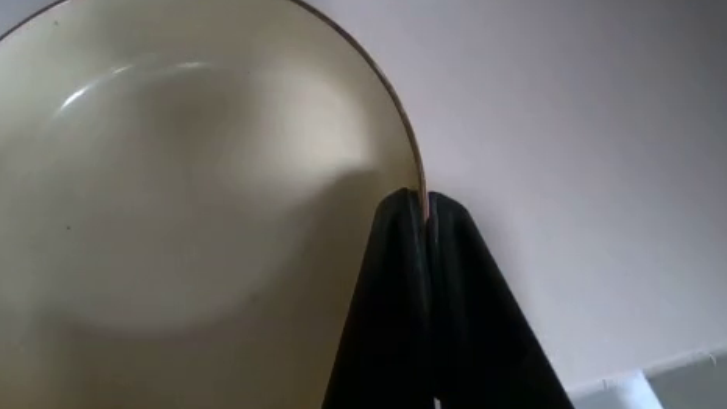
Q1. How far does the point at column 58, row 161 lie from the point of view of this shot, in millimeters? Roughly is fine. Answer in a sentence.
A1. The point at column 58, row 161 appears at a camera distance of 179mm.

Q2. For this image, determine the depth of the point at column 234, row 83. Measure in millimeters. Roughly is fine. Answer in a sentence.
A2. The range from the camera to the point at column 234, row 83 is 175mm.

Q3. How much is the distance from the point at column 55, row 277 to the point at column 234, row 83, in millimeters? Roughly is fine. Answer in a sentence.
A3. The 3D distance between the point at column 55, row 277 and the point at column 234, row 83 comes to 89mm.

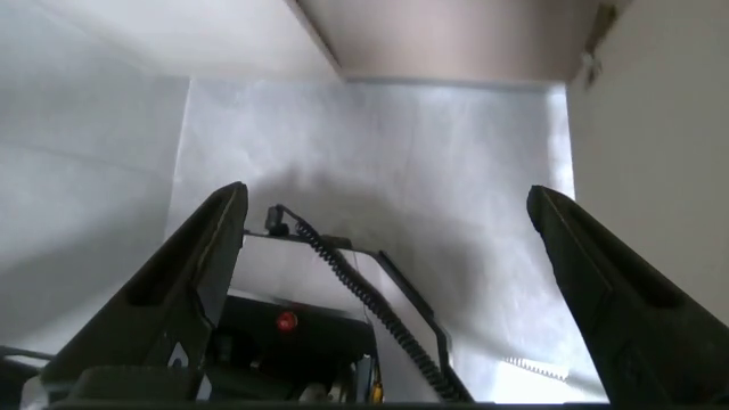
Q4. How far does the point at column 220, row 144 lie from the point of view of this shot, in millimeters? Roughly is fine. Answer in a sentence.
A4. The point at column 220, row 144 appears at a camera distance of 879mm.

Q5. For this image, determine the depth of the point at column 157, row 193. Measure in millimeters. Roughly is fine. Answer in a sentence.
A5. The range from the camera to the point at column 157, row 193 is 882mm.

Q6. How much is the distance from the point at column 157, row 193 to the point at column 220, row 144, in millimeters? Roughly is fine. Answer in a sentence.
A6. The 3D distance between the point at column 157, row 193 and the point at column 220, row 144 comes to 191mm.

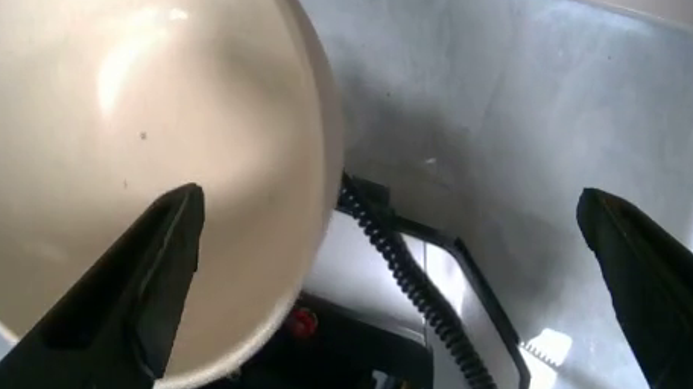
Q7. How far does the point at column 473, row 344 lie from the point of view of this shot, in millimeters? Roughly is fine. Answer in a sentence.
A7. The point at column 473, row 344 appears at a camera distance of 475mm.

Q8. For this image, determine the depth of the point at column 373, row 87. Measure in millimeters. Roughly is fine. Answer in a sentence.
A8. The range from the camera to the point at column 373, row 87 is 701mm.

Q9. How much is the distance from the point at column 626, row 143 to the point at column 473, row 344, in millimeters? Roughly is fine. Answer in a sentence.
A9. The 3D distance between the point at column 626, row 143 and the point at column 473, row 344 comes to 368mm.

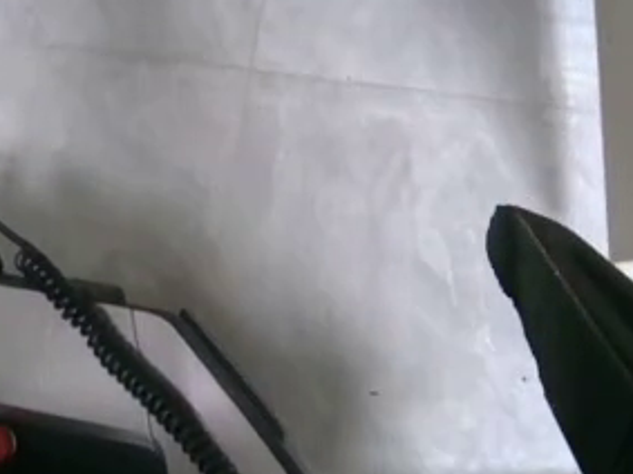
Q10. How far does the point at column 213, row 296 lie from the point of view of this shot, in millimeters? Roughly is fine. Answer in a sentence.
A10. The point at column 213, row 296 appears at a camera distance of 799mm.

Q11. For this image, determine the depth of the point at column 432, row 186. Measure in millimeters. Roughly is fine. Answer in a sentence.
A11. The range from the camera to the point at column 432, row 186 is 822mm.

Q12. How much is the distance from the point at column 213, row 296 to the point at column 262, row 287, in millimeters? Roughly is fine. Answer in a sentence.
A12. The 3D distance between the point at column 213, row 296 and the point at column 262, row 287 comes to 55mm.

